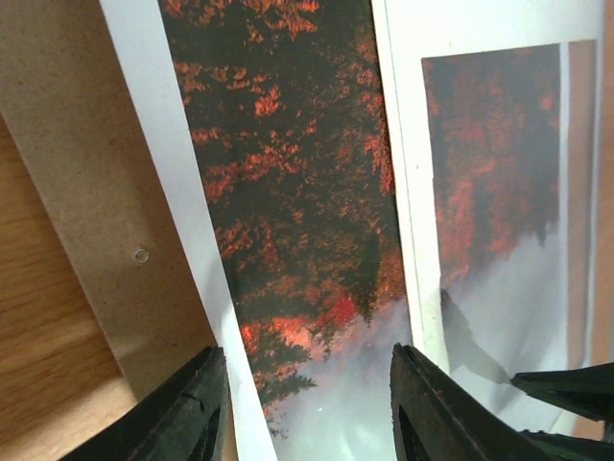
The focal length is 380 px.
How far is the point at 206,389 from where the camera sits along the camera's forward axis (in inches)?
3.02

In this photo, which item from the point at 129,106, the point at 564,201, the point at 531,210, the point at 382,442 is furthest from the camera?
the point at 564,201

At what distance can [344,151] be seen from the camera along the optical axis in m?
0.124

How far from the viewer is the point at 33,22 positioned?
69 millimetres

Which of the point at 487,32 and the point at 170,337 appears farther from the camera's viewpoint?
the point at 487,32

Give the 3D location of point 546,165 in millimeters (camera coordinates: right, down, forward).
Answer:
(162, -44, 248)

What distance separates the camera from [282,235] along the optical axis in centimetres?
11.1

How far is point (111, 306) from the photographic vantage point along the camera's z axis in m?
0.084

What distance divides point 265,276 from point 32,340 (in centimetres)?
5.6

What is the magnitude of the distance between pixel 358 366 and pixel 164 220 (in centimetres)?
9.1

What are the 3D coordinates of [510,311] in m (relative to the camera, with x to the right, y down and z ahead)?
(0.132, 0.051, 0.237)

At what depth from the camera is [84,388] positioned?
3.27 inches

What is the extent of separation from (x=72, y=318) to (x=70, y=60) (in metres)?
0.053

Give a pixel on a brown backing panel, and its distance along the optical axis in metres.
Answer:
[86,144], 0.077 metres

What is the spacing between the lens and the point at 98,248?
0.081 metres

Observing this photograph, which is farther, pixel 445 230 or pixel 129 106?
pixel 445 230

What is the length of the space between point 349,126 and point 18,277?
0.321 feet

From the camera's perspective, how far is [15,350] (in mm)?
74
